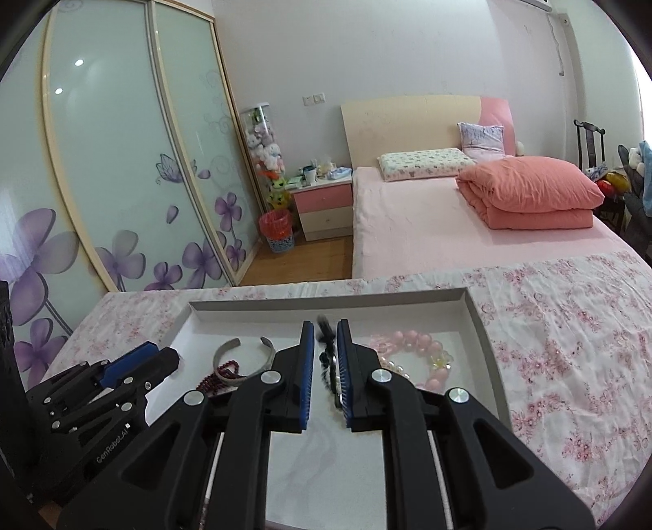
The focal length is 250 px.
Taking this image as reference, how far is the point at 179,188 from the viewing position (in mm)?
1238

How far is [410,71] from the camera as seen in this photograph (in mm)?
1485

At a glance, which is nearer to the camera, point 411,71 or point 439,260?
point 439,260

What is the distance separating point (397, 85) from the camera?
61.79 inches

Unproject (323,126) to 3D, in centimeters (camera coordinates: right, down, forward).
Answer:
(-1.9, -113.8, 184.6)

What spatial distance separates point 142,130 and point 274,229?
1210 mm

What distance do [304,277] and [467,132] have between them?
5.491 feet

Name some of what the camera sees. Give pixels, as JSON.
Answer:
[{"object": "dark cord", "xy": [327, 359]}]

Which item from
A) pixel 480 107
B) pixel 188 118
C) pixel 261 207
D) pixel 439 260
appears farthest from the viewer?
pixel 261 207

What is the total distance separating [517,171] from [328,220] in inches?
54.78

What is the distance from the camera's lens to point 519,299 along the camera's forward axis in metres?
0.221

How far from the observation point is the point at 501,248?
0.779 meters

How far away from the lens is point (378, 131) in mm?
1753

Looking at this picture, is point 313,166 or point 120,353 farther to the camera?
point 313,166

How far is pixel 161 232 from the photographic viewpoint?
110.5 centimetres

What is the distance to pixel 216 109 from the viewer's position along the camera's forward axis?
155.0 cm

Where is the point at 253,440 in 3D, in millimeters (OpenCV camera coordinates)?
(-17, 42, 48)

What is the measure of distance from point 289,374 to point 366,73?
216.5cm
